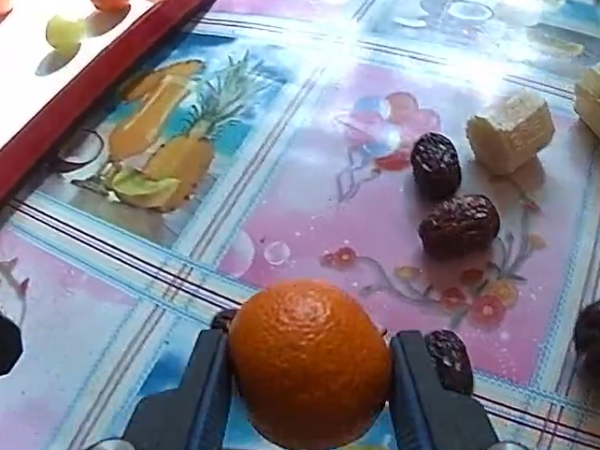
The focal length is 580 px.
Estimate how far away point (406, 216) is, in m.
0.222
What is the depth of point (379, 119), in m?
0.254
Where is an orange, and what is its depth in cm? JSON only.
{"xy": [309, 358], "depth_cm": 10.3}
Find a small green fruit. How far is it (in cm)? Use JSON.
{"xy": [65, 34], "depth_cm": 31.4}
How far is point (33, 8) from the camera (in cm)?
36.8
